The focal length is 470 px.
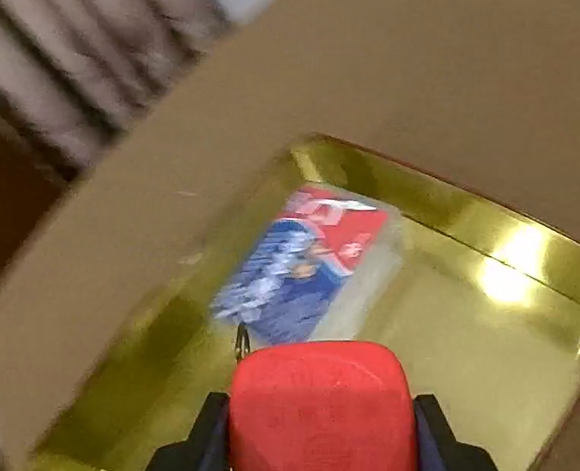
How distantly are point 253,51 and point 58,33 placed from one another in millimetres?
421

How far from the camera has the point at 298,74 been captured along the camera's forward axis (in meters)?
0.34

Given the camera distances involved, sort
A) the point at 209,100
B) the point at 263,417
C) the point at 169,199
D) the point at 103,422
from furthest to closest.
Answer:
the point at 209,100 → the point at 169,199 → the point at 103,422 → the point at 263,417

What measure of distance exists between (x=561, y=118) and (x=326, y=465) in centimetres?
22.0

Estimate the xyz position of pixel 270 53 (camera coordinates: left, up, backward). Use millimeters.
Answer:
(18, 157, -382)

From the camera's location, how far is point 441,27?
0.31m

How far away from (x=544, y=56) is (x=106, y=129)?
0.68 metres

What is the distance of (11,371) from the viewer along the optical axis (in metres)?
0.29

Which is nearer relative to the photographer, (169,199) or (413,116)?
(413,116)

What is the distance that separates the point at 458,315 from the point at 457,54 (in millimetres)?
192

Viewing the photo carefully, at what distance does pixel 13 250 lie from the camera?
72.5 centimetres

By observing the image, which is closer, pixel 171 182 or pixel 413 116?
pixel 413 116

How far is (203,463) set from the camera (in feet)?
0.28

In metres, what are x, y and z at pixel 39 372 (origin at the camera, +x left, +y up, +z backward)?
(0.171, -0.089, -0.276)

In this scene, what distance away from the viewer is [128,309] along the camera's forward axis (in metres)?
0.27

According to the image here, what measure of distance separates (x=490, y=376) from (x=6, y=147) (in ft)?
2.44

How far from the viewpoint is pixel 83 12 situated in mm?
625

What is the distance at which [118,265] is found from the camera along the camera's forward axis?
0.982 feet

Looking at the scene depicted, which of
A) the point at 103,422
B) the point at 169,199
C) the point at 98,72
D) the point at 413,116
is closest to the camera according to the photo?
the point at 103,422

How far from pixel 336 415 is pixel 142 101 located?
756 millimetres

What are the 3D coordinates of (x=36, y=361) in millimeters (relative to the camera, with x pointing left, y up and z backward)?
(178, -84, -284)

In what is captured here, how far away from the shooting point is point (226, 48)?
1.394ft
